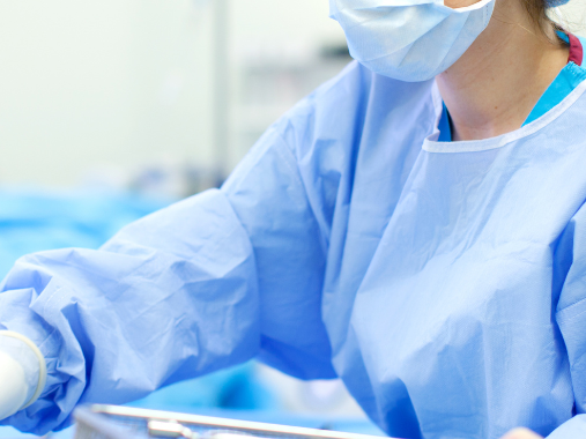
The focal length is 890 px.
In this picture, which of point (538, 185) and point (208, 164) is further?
point (208, 164)

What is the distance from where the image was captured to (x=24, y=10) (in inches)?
163

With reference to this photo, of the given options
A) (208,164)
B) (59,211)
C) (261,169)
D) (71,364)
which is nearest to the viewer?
(71,364)

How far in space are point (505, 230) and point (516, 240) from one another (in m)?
0.02

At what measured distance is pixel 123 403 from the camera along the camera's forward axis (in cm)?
90

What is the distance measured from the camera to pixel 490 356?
83 centimetres

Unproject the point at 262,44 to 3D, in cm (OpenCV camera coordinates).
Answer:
(-13, -74, 371)

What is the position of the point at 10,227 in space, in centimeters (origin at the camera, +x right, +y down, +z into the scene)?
(-77, 2, 238)

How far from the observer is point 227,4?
3812 millimetres

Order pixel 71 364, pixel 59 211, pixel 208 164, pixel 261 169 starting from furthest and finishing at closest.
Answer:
1. pixel 208 164
2. pixel 59 211
3. pixel 261 169
4. pixel 71 364

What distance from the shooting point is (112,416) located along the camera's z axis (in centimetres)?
67

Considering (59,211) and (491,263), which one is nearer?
(491,263)

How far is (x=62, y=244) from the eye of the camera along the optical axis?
210 cm

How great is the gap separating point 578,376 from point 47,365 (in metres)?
0.48

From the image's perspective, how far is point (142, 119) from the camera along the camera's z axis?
4.30m

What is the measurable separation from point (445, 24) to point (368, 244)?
0.84ft

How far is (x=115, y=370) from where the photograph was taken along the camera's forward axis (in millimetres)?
853

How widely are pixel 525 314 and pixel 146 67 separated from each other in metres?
3.68

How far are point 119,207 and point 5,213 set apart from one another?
1.07ft

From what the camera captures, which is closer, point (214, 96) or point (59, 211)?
point (59, 211)

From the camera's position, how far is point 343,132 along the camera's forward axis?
103cm

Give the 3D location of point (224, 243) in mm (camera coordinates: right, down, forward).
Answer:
(-77, 26, 989)

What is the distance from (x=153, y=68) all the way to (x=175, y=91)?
181 millimetres
